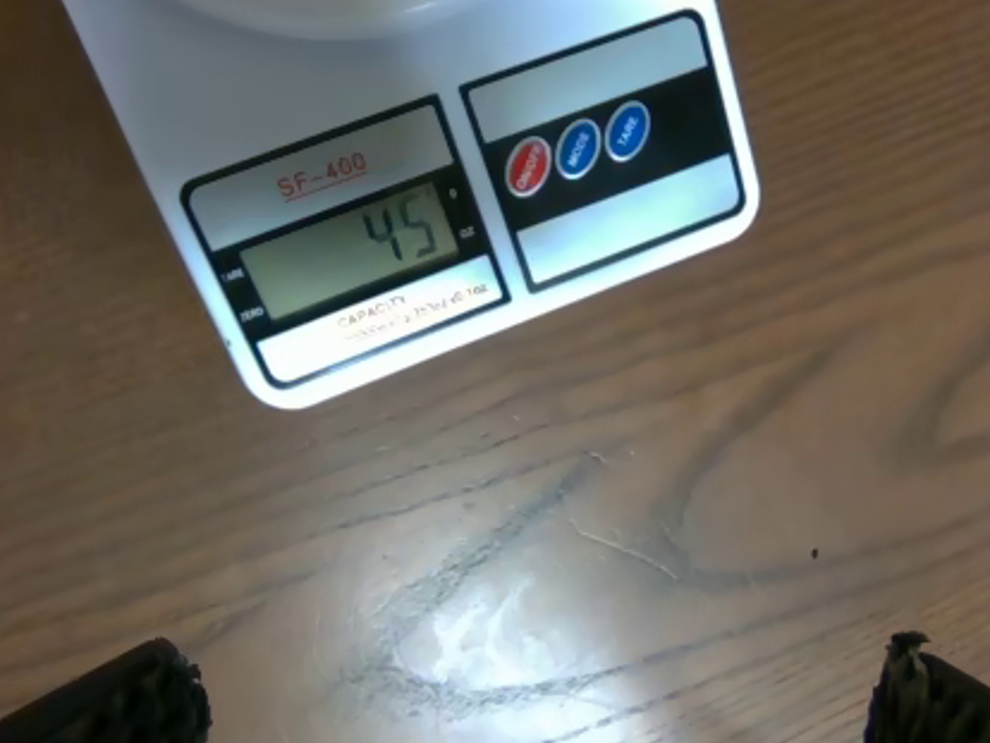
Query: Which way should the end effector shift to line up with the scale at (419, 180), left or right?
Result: left
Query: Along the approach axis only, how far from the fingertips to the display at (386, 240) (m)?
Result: 0.128 metres
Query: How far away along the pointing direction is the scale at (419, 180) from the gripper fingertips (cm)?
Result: 13.3 centimetres
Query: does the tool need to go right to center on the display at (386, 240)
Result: no
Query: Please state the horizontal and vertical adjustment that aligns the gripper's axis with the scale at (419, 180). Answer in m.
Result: 0.031 metres left; 0.041 metres up
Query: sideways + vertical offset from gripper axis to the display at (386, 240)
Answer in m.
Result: 0.040 metres left; 0.027 metres up
